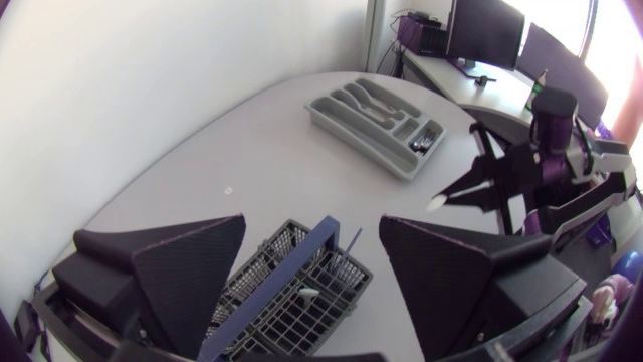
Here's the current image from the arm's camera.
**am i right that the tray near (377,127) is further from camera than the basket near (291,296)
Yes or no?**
yes

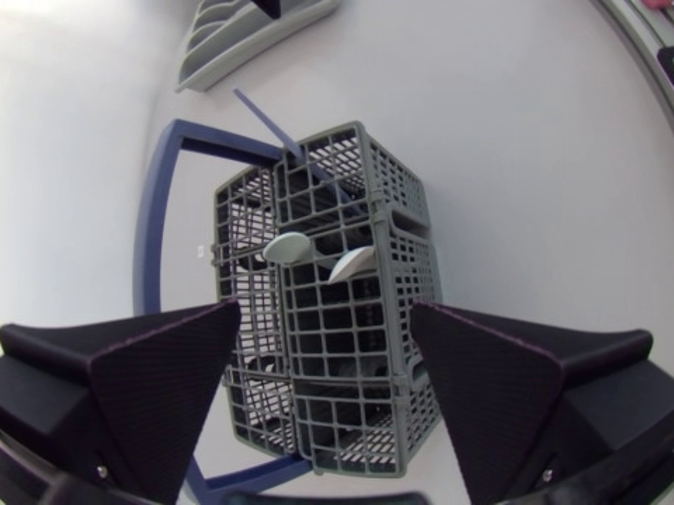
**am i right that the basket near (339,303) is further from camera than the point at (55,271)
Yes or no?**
no

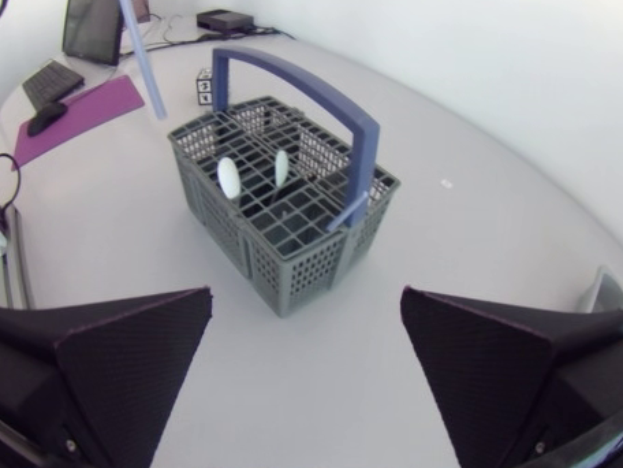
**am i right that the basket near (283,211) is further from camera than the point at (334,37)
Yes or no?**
no

